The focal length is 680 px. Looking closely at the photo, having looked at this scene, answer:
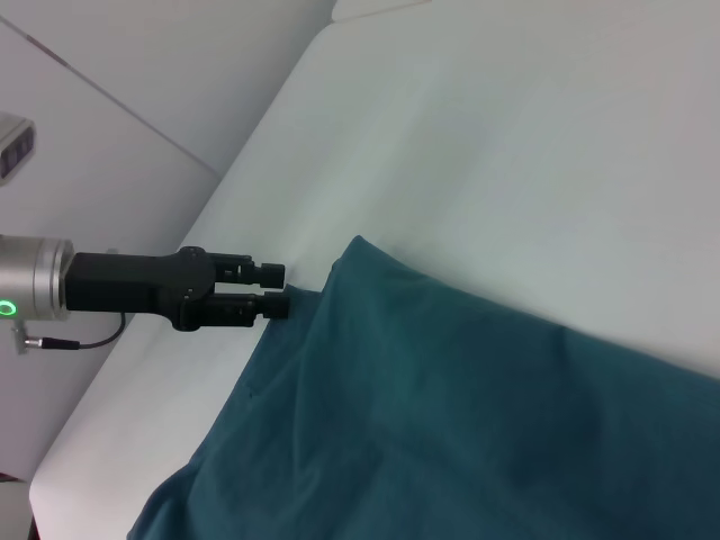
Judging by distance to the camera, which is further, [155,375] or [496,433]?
[155,375]

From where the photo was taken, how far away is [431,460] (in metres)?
0.33

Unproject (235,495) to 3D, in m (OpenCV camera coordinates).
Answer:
(-0.081, 0.139, 0.426)

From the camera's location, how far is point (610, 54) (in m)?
0.40

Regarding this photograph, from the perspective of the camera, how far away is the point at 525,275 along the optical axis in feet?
1.17

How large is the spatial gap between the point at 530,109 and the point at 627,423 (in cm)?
22.2

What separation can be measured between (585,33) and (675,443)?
27.2cm

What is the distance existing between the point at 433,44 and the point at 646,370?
0.36 m

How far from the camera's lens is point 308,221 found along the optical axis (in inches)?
22.12

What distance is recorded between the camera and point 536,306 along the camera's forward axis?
34.2 centimetres

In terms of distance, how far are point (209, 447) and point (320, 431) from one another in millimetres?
127

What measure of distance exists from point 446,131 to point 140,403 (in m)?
0.37

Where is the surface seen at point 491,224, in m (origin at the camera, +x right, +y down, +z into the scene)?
(0.072, -0.028, 0.398)

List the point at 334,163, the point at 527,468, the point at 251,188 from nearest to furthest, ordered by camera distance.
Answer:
the point at 527,468
the point at 334,163
the point at 251,188

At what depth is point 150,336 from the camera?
682 millimetres

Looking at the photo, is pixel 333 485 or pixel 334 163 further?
pixel 334 163

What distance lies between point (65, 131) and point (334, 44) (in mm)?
286

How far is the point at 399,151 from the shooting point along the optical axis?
0.51m

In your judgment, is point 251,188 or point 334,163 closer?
point 334,163

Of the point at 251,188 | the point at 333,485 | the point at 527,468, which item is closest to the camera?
the point at 527,468

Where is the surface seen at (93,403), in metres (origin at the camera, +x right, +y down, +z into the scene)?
(-0.277, 0.133, 0.698)

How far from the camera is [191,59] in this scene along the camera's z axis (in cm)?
73.9

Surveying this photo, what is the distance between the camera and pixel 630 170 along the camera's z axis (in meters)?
0.34
